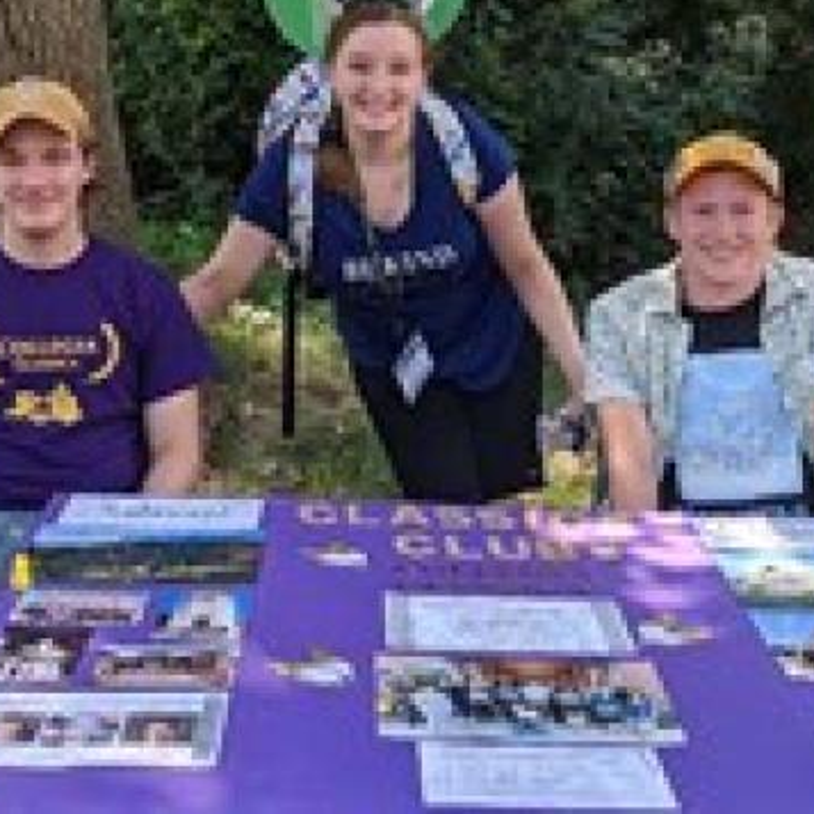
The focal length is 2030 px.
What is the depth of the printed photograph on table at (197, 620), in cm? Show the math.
Opposite edges: (150, 606), (244, 623)
True span ≈ 12.0 cm
Span in pixels = √((244 − 150)² + (623 − 606)²) = 96 px
Depth = focal length × true span ÷ span in pixels = 2030 × 12.0 ÷ 96 = 253.8 cm
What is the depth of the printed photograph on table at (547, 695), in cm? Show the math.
Opposite edges: (373, 697), (672, 705)
True span ≈ 33.6 cm
Span in pixels = √((672 − 373)² + (705 − 697)²) = 299 px
Depth = focal length × true span ÷ span in pixels = 2030 × 33.6 ÷ 299 = 228.1 cm
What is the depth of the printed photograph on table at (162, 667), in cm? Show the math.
Opposite edges: (91, 665), (234, 668)
True span ≈ 16.8 cm
Span in pixels = √((234 − 91)² + (668 − 665)²) = 143 px
Depth = focal length × true span ÷ span in pixels = 2030 × 16.8 ÷ 143 = 238.5 cm
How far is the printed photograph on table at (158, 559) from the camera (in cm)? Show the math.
Opposite edges: (29, 560), (260, 560)
True span ≈ 31.7 cm
Span in pixels = 260 − 29 = 231 px
Depth = focal length × true span ÷ span in pixels = 2030 × 31.7 ÷ 231 = 278.6 cm
